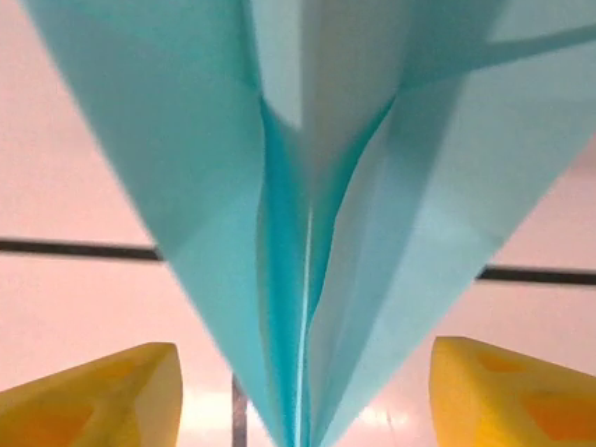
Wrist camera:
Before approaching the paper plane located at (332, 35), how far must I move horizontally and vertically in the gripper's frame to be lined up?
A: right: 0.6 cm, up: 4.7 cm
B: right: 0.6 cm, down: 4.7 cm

A: right: 0.6 cm, up: 4.7 cm

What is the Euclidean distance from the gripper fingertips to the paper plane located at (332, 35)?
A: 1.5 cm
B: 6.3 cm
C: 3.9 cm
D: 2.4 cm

B: 6.3 cm

